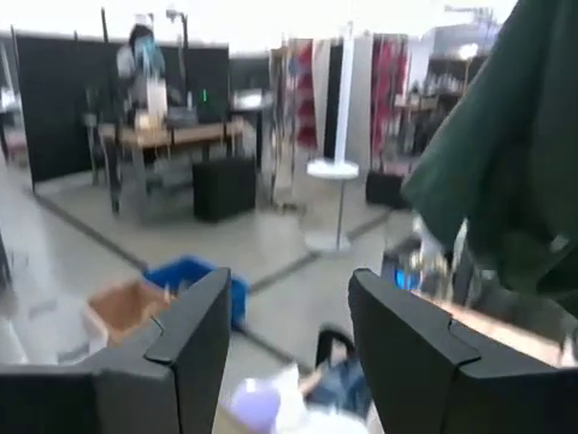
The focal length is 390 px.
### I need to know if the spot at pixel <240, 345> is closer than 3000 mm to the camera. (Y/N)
Y.

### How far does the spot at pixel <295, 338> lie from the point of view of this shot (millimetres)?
2272 mm.

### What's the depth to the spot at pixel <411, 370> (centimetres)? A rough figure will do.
7 cm.

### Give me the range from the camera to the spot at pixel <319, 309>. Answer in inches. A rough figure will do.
101 in.

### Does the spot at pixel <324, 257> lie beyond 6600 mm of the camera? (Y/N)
N.

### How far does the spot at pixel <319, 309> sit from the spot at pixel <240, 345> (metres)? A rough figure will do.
0.61 m.

